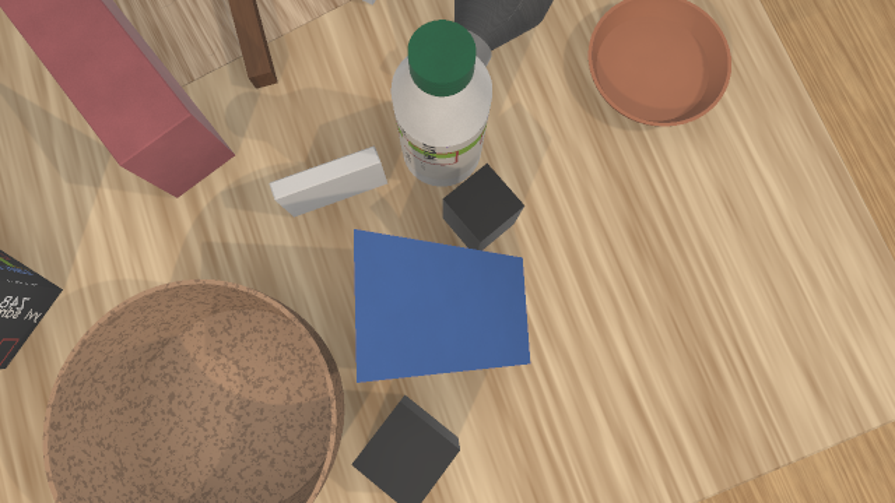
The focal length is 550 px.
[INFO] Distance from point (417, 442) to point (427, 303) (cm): 8
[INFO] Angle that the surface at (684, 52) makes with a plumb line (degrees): 90
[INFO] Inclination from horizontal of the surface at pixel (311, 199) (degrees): 90
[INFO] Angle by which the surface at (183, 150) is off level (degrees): 90
